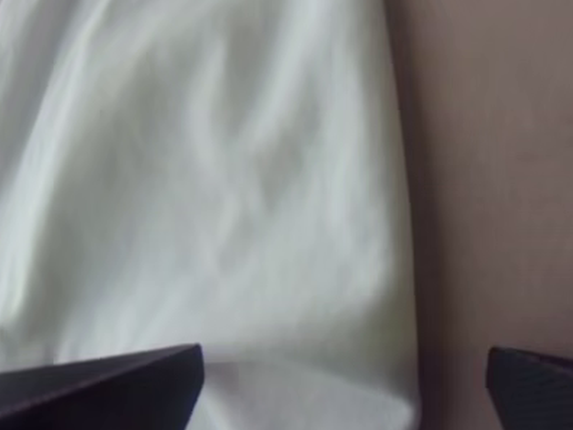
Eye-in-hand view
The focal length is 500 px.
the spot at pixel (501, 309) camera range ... 11.2 cm
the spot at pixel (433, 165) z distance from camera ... 12.5 cm
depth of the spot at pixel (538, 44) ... 10.8 cm
